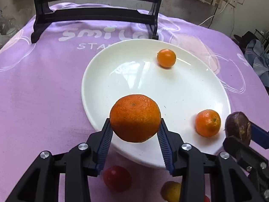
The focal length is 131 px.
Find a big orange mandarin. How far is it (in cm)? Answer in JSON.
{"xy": [135, 118], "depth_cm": 9.3}
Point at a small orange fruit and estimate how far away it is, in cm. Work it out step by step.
Position in the image: (166, 58)
Opposite edges: (166, 48), (166, 69)
Span in pixels = 69 - 48 = 21 px
Real span ≈ 4.1 cm
Distance from the camera = focal length · real span / span in pixels = 131 · 4.1 / 21 = 25.6 cm
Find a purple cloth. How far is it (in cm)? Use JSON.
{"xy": [30, 88], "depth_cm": 18.1}
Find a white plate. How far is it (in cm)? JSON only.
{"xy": [102, 69], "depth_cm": 21.7}
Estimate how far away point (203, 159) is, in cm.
6.5
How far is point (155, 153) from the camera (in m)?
0.151
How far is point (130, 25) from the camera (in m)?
0.357
